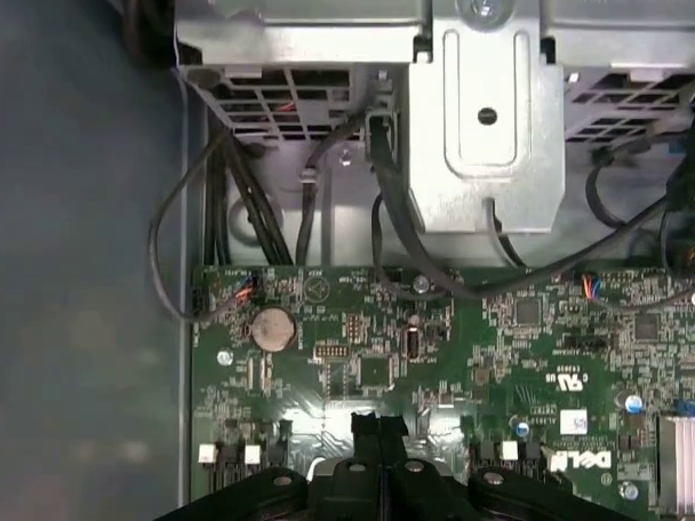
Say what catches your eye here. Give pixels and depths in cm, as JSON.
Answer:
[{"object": "green motherboard", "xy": [365, 323], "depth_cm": 22.1}]

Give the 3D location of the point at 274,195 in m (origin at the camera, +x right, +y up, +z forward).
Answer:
(-0.038, 0.034, 0.240)

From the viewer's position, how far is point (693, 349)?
0.218m

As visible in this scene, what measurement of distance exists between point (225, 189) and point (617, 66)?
18.1cm

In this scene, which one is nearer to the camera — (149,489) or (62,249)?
(62,249)

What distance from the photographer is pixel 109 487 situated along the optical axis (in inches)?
6.01

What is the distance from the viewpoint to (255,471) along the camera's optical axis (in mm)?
205

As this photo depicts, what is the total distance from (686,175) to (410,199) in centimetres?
11.3

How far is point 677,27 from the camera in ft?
0.464

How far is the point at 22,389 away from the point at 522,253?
21.4 cm

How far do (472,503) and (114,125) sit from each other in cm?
16.0

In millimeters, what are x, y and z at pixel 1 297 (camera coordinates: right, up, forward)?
(-82, -9, 107)

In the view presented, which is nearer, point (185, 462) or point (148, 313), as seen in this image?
point (148, 313)

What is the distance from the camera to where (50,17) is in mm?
124

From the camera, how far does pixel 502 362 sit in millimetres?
219

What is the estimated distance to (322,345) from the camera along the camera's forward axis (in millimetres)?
221

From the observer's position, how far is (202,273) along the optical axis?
0.222 meters

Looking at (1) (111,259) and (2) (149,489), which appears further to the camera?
(2) (149,489)
